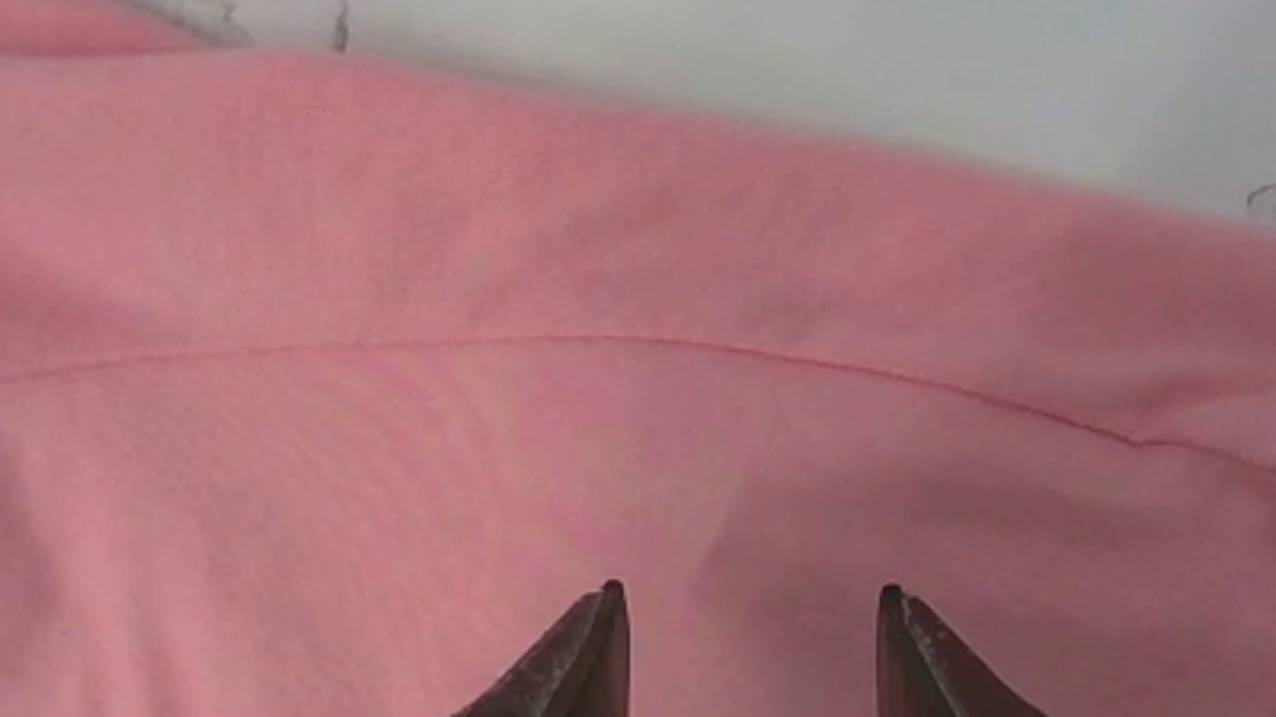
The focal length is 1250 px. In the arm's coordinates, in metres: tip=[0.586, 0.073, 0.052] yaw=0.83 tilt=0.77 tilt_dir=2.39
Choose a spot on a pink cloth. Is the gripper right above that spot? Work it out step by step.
Pink cloth: pixel (212, 395)
Spot straight below the gripper: (748, 583)
Offset right in the picture ≈ -0.075 m
Offset up in the picture ≈ 0.027 m
Picture right, in the arm's axes = (cos(yaw), sin(yaw)) = (cos(0.83), sin(0.83)) = (0.675, 0.738)
Picture up, in the arm's axes = (-sin(yaw), cos(yaw)) = (-0.738, 0.675)
Move = offset right × picture right + offset up × picture up = -0.075 × (0.675, 0.738) + 0.027 × (-0.738, 0.675) = (-0.071, -0.037) m
Goal = tip + move = (0.586, 0.073) + (-0.071, -0.037) = (0.515, 0.036) m
Length of the move = √((-0.071)² + (-0.037)²) = 0.080 m
Lined up (within 0.02 m)? 0.080 ≥ 0.02, so no
